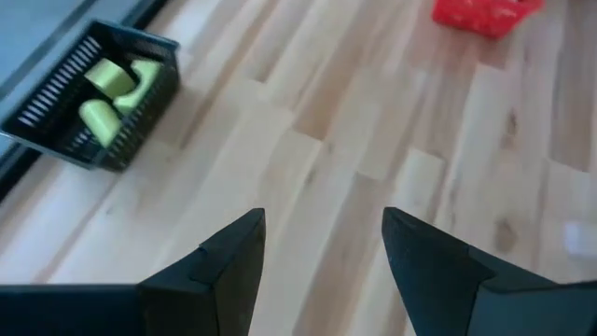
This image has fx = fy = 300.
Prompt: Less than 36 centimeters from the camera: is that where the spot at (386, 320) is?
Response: yes

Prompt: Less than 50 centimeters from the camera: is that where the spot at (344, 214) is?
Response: yes

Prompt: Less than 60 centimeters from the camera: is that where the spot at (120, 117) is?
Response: yes

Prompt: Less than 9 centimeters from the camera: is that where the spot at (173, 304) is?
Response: yes

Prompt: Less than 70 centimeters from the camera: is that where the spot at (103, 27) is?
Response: yes

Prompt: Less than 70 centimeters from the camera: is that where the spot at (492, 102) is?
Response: yes

